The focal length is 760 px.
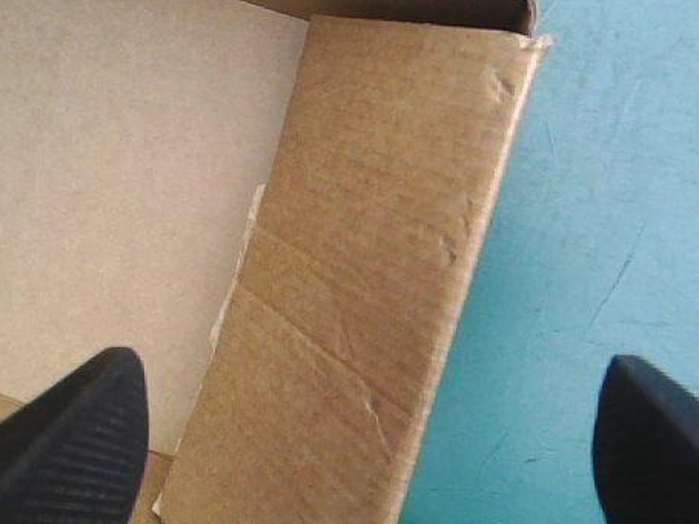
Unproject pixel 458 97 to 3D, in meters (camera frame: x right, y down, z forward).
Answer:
(0.026, -0.040, 0.181)

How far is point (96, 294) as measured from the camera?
11.84 inches

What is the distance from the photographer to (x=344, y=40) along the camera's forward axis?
23.7 cm

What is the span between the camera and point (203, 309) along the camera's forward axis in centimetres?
29.5

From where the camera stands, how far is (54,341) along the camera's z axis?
0.304 metres

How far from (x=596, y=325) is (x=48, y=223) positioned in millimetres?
212

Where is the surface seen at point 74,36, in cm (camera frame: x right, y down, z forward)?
(-10.6, -8.7, 29.0)

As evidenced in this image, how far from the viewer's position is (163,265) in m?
0.296

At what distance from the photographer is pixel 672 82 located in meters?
0.268

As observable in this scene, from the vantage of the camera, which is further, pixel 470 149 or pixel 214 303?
pixel 214 303

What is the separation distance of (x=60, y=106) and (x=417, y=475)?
196 millimetres

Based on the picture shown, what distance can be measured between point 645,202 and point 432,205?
0.418ft

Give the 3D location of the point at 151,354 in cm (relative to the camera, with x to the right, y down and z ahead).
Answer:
(-7.7, 3.5, 29.9)

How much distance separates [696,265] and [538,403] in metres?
0.076

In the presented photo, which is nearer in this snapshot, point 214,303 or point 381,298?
point 381,298

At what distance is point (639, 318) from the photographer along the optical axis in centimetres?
27.8

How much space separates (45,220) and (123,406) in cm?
20.9

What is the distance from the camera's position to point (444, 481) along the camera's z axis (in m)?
0.294

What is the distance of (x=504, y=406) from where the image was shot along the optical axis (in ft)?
0.945

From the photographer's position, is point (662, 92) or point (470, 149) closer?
point (470, 149)

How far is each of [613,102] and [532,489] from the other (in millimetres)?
146
